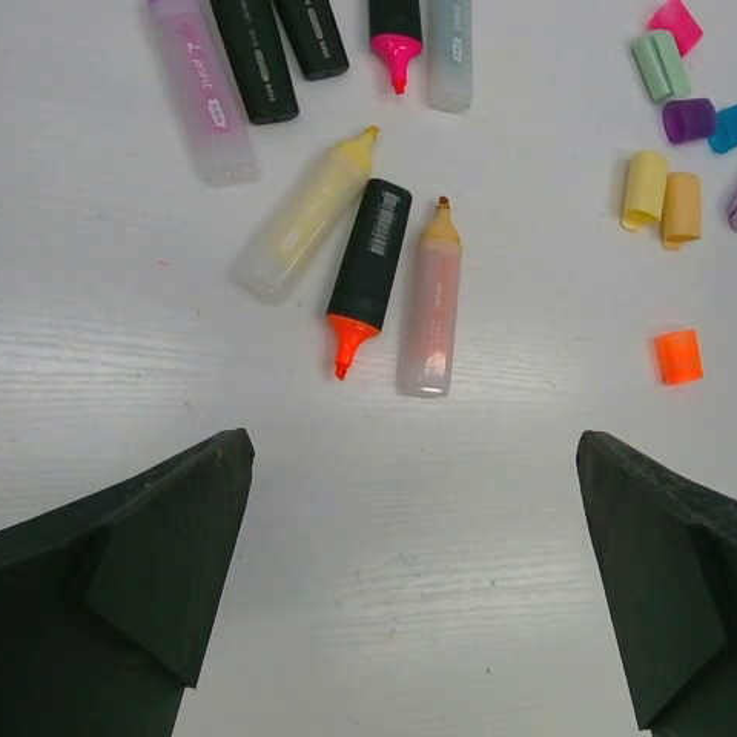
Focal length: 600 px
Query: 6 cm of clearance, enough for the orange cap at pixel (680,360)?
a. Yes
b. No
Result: a.
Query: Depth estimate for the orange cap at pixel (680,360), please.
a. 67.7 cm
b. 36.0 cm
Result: b.
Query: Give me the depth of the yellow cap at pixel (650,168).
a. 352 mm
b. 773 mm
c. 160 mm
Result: a.
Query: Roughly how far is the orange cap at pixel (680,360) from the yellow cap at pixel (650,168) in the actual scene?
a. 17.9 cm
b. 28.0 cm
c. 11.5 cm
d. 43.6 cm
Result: c.
